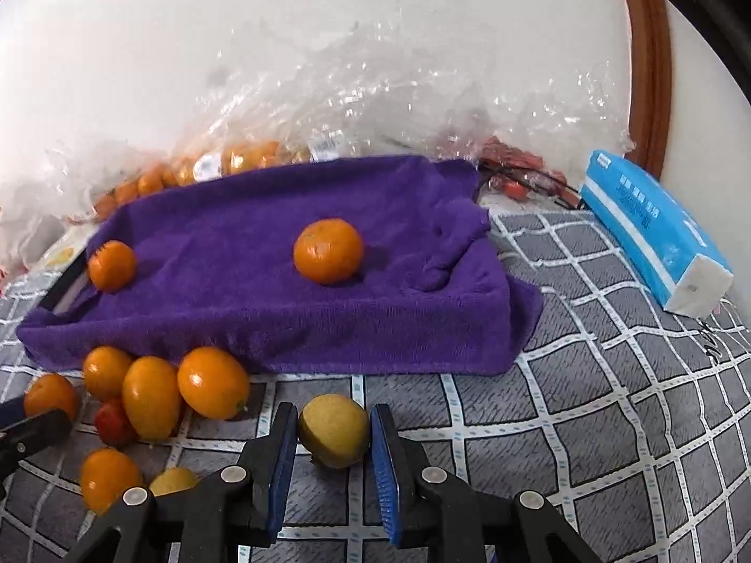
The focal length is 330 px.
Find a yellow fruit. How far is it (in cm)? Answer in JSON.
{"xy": [334, 430], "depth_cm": 11.0}
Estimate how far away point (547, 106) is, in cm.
26.1
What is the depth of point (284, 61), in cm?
29.3
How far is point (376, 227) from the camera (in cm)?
23.6
